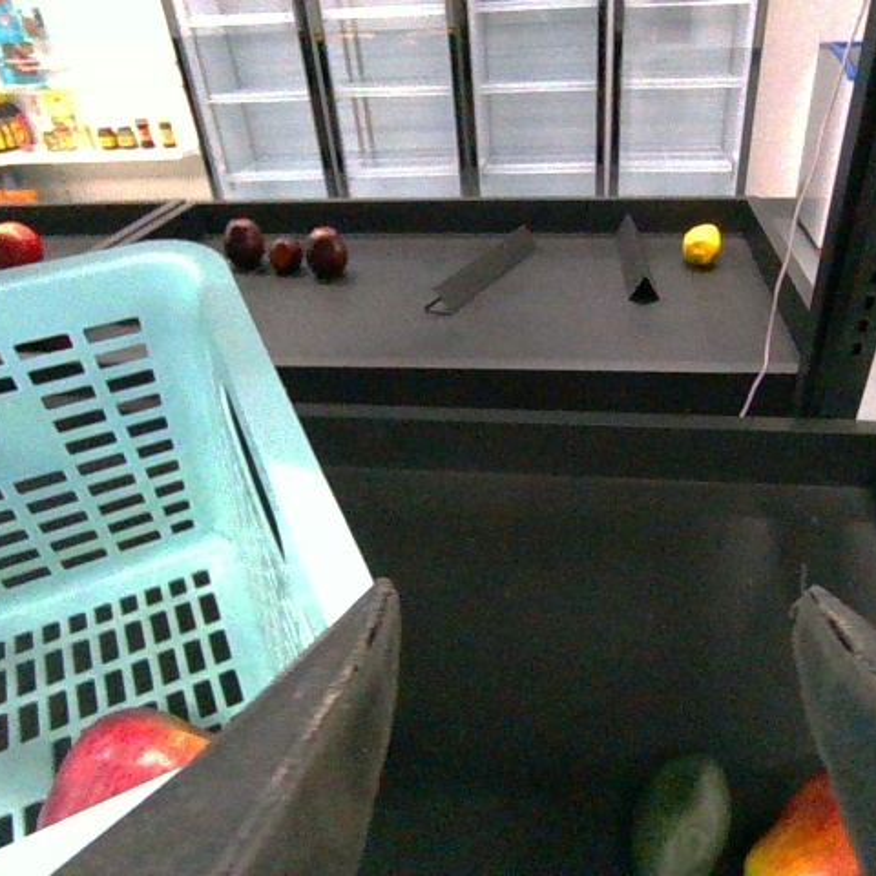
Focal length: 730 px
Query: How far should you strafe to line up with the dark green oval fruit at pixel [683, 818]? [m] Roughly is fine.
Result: right by 0.08 meters
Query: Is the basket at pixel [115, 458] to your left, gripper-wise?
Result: yes
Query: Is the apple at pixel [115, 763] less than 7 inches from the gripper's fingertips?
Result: no
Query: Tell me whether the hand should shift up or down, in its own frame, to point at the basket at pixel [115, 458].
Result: down
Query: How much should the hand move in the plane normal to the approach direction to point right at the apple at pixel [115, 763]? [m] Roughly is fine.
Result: left by 0.17 meters; down by 0.18 meters
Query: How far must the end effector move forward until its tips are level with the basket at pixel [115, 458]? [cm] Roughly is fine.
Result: 26 centimeters
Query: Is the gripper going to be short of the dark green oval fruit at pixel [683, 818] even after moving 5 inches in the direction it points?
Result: yes
